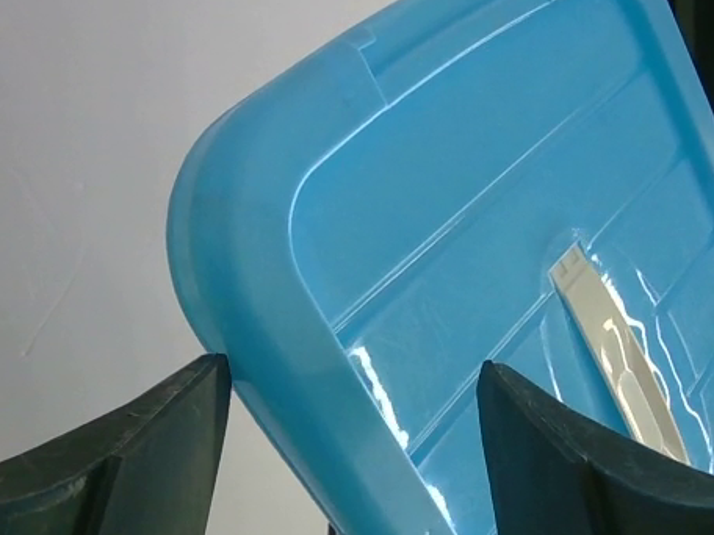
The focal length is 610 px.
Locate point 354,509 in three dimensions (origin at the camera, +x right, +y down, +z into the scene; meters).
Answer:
(-0.001, 0.057, 0.143)

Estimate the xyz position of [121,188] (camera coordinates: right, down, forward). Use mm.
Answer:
(-235, -78, 617)

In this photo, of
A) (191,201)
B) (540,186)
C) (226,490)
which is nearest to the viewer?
(191,201)

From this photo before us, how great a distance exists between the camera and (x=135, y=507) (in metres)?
0.088

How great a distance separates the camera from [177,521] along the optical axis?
108mm

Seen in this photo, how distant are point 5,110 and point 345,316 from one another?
531mm

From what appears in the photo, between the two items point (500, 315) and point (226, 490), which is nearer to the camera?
point (500, 315)

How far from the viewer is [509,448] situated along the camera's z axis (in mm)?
117

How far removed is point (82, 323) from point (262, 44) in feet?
1.157

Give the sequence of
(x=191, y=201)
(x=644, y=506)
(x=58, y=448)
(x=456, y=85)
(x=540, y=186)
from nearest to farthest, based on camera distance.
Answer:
(x=644, y=506), (x=58, y=448), (x=191, y=201), (x=456, y=85), (x=540, y=186)

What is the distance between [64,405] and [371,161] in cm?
53.7

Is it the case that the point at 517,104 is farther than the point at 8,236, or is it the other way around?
the point at 8,236

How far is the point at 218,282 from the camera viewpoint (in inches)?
5.34

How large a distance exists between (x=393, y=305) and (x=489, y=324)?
0.038 m

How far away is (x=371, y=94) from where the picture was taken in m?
0.167

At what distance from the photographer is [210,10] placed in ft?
2.149

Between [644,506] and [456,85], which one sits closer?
[644,506]

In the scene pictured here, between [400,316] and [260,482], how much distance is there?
0.581 m

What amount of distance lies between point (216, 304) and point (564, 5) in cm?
18.0

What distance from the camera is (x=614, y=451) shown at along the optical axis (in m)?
0.089

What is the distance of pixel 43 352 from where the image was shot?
58.6cm

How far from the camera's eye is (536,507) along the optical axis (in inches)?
3.92

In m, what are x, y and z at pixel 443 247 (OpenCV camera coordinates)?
(0.027, -0.006, 0.192)
